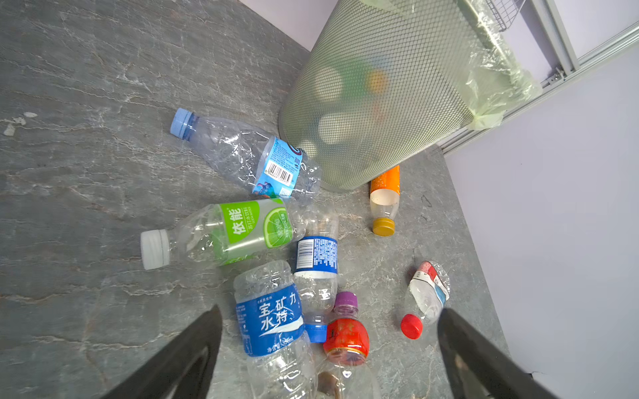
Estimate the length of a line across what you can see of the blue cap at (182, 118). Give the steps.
Real size ≈ 3.0 cm
Edges: (176, 135), (186, 110)
Size in the image = √((186 - 176)² + (135 - 110)²) = 27 px
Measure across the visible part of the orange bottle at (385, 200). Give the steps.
Real size ≈ 5.5 cm
Edges: (370, 200), (399, 200)
Size in the image = 399 - 370 = 29 px
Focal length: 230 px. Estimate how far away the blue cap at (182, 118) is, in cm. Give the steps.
Distance = focal length × real size / size in the image = 230 × 3.0 / 27 = 25.6 cm
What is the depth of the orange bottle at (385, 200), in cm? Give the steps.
Distance = focal length × real size / size in the image = 230 × 5.5 / 29 = 43.6 cm
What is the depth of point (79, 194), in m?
0.213
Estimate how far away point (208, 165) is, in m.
0.302
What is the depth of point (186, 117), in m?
0.262
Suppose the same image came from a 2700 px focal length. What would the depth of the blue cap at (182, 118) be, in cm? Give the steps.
Distance = focal length × real size / size in the image = 2700 × 3.0 / 27 = 300.0 cm
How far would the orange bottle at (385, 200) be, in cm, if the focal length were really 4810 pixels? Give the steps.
Distance = focal length × real size / size in the image = 4810 × 5.5 / 29 = 912.2 cm
